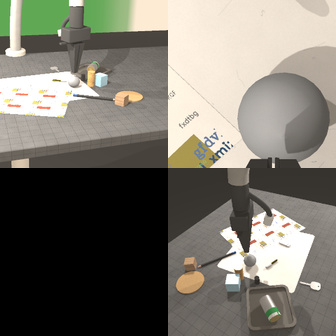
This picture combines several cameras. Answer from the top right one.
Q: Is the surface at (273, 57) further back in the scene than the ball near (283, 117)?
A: Yes
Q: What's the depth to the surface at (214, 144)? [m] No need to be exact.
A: About 0.19 m
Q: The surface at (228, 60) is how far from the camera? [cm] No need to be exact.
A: About 17 cm
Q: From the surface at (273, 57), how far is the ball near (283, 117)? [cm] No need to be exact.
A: About 4 cm
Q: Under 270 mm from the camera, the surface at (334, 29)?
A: Yes
